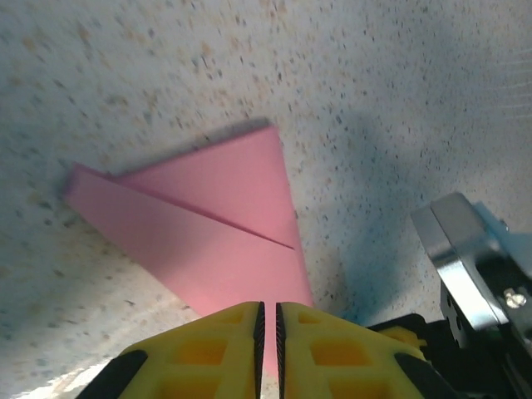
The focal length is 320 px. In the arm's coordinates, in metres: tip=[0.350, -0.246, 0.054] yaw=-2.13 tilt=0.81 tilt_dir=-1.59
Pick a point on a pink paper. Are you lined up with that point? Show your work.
Pink paper: at (205, 218)
Where the gripper would land if lowered vertically: (198, 280)
Offset right in the image ≈ 0.003 m
Offset up in the image ≈ 0.024 m
Image right, in the arm's axes = (cos(yaw), sin(yaw)) = (cos(-2.13), sin(-2.13)) = (-0.531, -0.848)
Image up, in the arm's axes = (-sin(yaw), cos(yaw)) = (0.848, -0.531)
Move = offset right · image right + offset up · image up = 0.003 · (-0.531, -0.848) + 0.024 · (0.848, -0.531) = (0.019, -0.015) m
New position = tip + move = (0.350, -0.246) + (0.019, -0.015) = (0.369, -0.261) m
Distance to move = √(0.019² + (-0.015)²) = 0.024 m
Lined up (within 0.02 m)? 0.024 ≥ 0.02, so no
